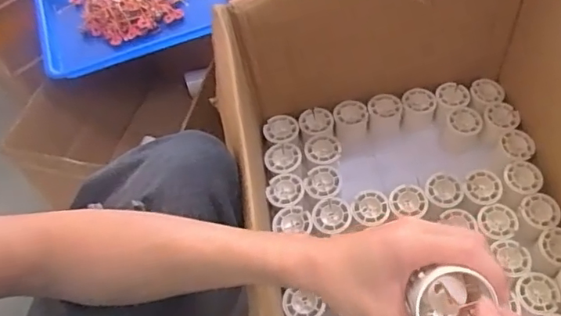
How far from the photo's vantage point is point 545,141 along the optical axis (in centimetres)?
72.7

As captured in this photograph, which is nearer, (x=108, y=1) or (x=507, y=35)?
(x=507, y=35)

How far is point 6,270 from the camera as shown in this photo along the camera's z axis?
40.0cm

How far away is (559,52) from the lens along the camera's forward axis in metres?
0.670

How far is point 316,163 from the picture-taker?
764 millimetres

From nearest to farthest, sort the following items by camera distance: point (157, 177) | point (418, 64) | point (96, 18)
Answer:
point (157, 177), point (418, 64), point (96, 18)

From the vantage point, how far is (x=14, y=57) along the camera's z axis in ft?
3.895

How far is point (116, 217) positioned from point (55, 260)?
51 millimetres

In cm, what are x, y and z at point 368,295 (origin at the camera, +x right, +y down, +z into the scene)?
(6.0, 9.2, 33.6)

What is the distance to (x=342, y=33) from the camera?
28.05 inches

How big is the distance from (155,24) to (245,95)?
27.0 cm

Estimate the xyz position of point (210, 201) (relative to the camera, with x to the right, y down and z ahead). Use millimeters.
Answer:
(-61, 39, 471)

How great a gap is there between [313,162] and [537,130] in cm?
34.5

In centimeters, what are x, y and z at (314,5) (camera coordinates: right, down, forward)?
(4.7, -20.0, 66.9)

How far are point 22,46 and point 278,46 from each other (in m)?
0.706

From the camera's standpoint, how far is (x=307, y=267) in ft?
1.165

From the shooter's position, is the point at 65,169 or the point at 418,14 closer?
the point at 418,14

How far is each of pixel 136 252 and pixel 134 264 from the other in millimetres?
11

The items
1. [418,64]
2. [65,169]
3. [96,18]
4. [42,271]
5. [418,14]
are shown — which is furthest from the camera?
[96,18]

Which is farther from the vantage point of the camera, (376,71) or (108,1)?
(108,1)

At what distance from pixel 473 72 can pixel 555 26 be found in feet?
0.489

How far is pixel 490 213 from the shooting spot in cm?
68.4

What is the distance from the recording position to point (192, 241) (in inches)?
15.53
